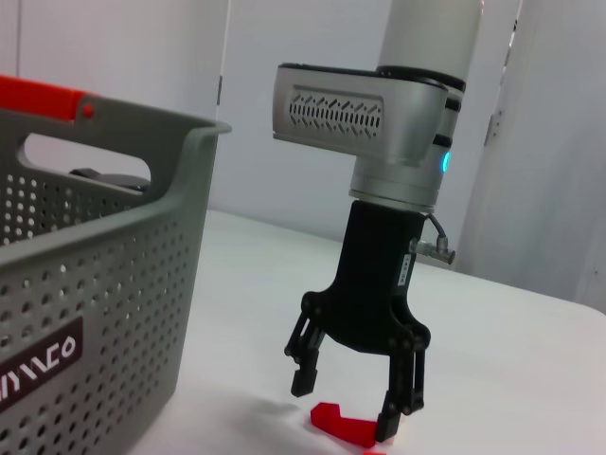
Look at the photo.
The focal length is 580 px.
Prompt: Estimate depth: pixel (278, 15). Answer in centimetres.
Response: 82.5

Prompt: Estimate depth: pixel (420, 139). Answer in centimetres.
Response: 30.5

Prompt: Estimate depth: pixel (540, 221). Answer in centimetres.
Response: 82.8

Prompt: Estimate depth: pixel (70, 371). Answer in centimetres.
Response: 25.6

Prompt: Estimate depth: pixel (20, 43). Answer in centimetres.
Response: 50.9

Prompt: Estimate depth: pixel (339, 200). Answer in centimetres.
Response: 87.7

